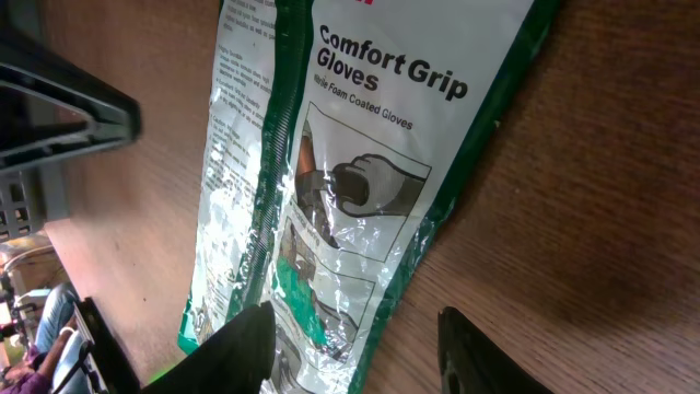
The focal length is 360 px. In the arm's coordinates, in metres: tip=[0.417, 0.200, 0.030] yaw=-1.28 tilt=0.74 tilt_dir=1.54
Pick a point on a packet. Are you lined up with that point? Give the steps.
Packet: pixel (363, 87)
Spot straight below the gripper: (419, 279)
Gap right in the picture ≈ -0.014 m
Gap up in the picture ≈ 0.063 m
Picture right, in the arm's axes = (cos(yaw), sin(yaw)) = (cos(-1.28), sin(-1.28)) = (0.287, -0.958)
Picture up, in the arm's axes = (-sin(yaw), cos(yaw)) = (0.958, 0.287)
Move = gap right · picture right + gap up · picture up = -0.014 · (0.287, -0.958) + 0.063 · (0.958, 0.287) = (0.056, 0.031) m
New position = tip + move = (0.417, 0.200) + (0.056, 0.031) = (0.473, 0.231) m
Distance to move = √(0.056² + 0.031²) = 0.064 m
Lined up (within 0.02 m)? 0.064 ≥ 0.02, so no
